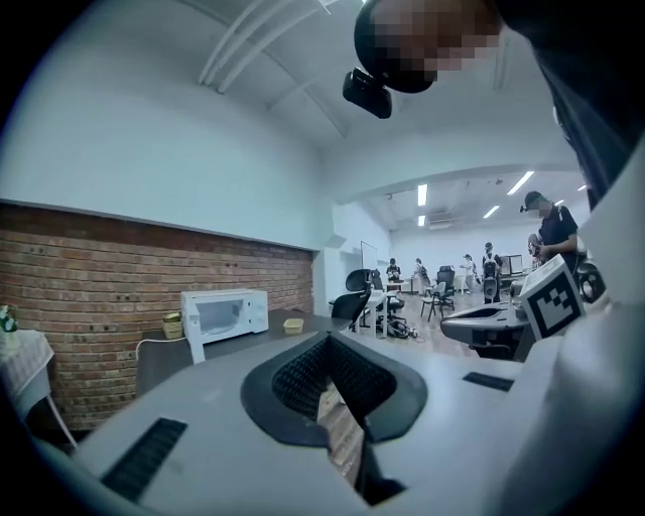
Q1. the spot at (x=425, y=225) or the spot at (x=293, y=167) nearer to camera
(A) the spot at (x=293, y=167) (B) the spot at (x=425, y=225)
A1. A

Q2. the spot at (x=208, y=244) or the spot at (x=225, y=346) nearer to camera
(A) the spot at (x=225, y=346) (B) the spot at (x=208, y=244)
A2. A

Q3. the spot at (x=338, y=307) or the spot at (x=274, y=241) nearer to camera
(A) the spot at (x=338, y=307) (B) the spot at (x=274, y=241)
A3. A

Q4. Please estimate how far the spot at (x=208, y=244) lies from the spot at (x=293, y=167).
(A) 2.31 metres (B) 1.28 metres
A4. B

